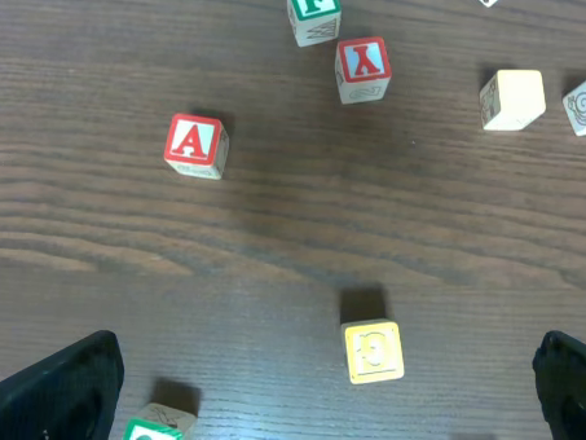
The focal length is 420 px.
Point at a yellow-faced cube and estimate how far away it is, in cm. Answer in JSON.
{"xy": [369, 337], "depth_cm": 23.4}
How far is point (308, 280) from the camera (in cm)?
26.9
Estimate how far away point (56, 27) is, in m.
0.30
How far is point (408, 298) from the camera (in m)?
0.27
